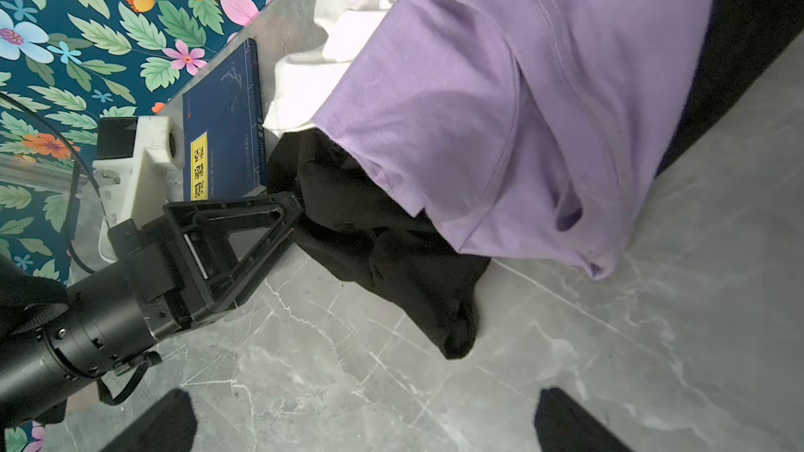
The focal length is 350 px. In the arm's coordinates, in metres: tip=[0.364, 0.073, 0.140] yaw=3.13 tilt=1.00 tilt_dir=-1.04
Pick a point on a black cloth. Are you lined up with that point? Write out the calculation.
Black cloth: pixel (380, 239)
Going straight down, the gripper lands at: (505, 371)
Gap right in the image ~ -0.047 m
Gap up in the image ~ 0.066 m
Image right, in the arm's axes = (cos(yaw), sin(yaw)) = (cos(3.13), sin(3.13)) = (-1.000, 0.012)
Image up, in the arm's axes = (-sin(yaw), cos(yaw)) = (-0.012, -1.000)
Move = gap right * image right + gap up * image up = -0.047 * (-1.000, 0.012) + 0.066 * (-0.012, -1.000) = (0.046, -0.067) m
Target = tip + move = (0.364, 0.073) + (0.046, -0.067) = (0.410, 0.006) m
Distance to move = sqrt(0.046**2 + (-0.067)**2) = 0.081 m
Lined up (within 0.02 m)? 0.081 >= 0.02, so no
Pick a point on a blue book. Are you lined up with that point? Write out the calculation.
Blue book: pixel (224, 131)
Going straight down, the gripper lands at: (505, 371)
Gap right in the image ~ -0.272 m
Gap up in the image ~ 0.224 m
Image right, in the arm's axes = (cos(yaw), sin(yaw)) = (cos(3.13), sin(3.13)) = (-1.000, 0.012)
Image up, in the arm's axes = (-sin(yaw), cos(yaw)) = (-0.012, -1.000)
Move = gap right * image right + gap up * image up = -0.272 * (-1.000, 0.012) + 0.224 * (-0.012, -1.000) = (0.269, -0.227) m
Target = tip + move = (0.364, 0.073) + (0.269, -0.227) = (0.633, -0.154) m
Distance to move = sqrt(0.269**2 + (-0.227)**2) = 0.352 m
Lined up (within 0.02 m)? 0.352 >= 0.02, so no
